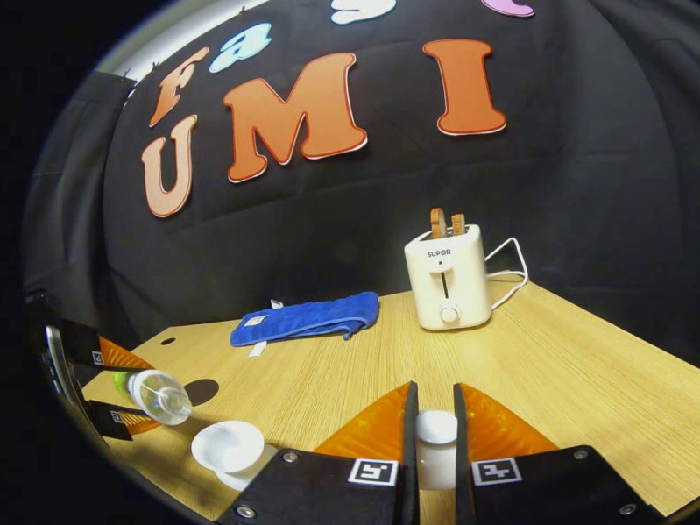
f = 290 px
In terms of distance to the camera, between the point at (498, 228) and the bench located at (586, 378) the larger belongs to the point at (498, 228).
From the lens, the point at (412, 335) is about 45.8cm away.
distance from the bench located at (586, 378) to the cloth located at (307, 317) is roughly 51.9cm
Measured point to point, the point at (340, 107) and the toaster located at (447, 285) are 52.2cm apart.
Relative to the camera, the point at (281, 336) sits at a depth of 57.1cm.
Looking through the camera, the cloth located at (307, 317) is about 59.0cm away.
Of the point at (365, 393) and the point at (340, 107), the lower depth value goes to the point at (365, 393).
The toaster located at (447, 285) lies at roughly 40.8cm from the camera.
